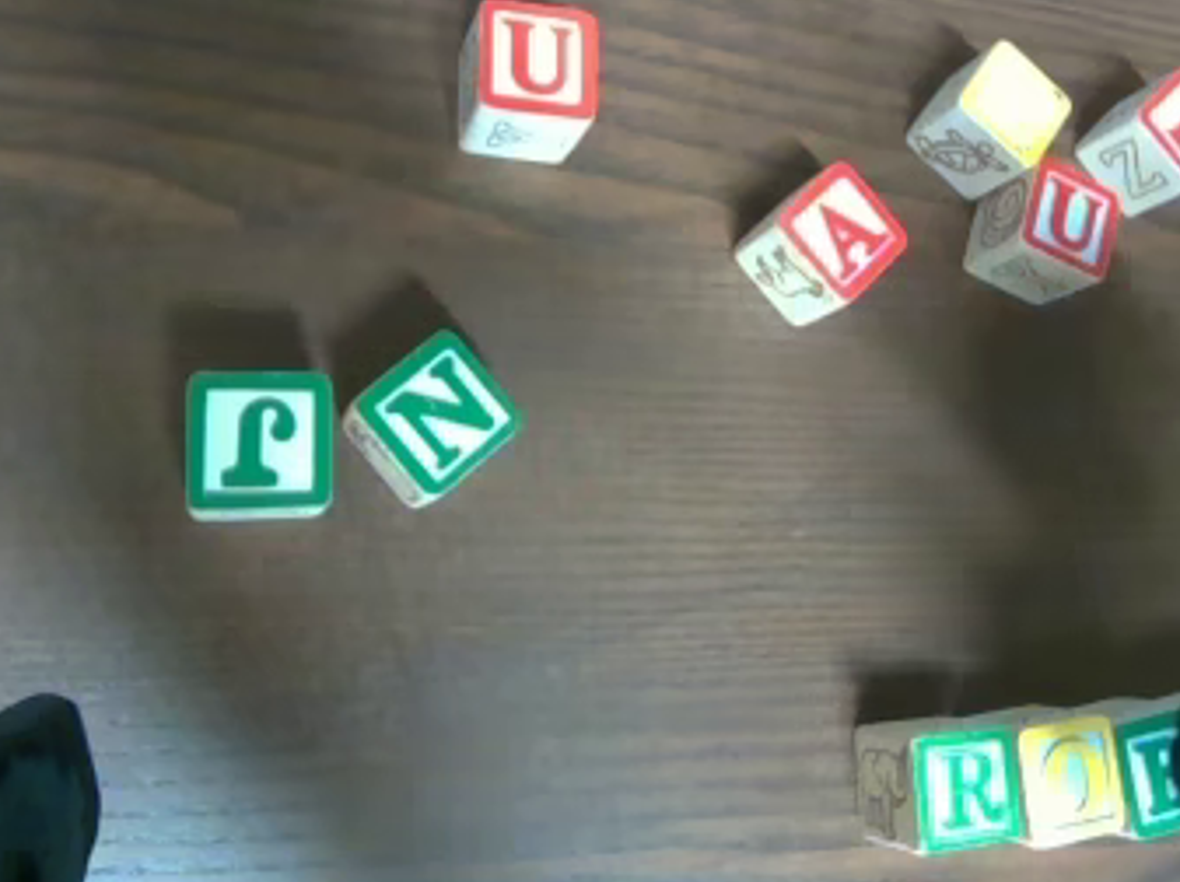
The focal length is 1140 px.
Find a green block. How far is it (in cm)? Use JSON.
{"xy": [257, 414], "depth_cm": 24.9}
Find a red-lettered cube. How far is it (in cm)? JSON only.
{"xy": [530, 78], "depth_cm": 28.6}
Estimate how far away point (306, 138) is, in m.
0.295
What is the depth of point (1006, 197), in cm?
34.1
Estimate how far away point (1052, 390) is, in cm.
35.6
